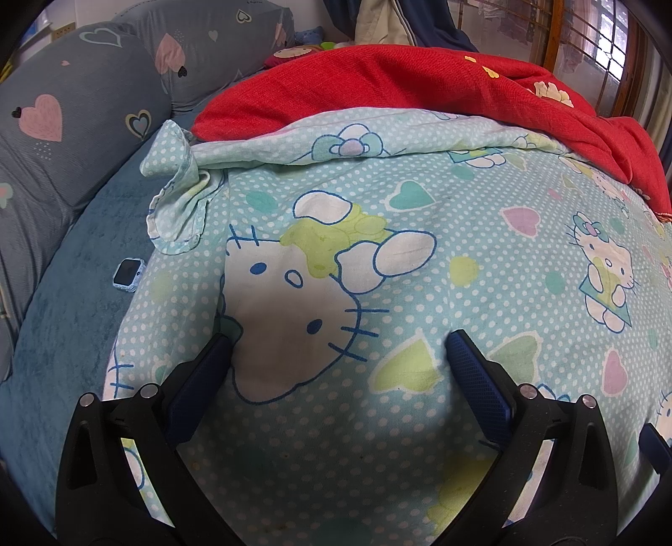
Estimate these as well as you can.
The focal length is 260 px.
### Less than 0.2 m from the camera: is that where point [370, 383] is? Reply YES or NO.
YES

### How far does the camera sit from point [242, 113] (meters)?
0.165

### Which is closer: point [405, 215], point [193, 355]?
point [193, 355]

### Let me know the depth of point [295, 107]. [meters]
0.174

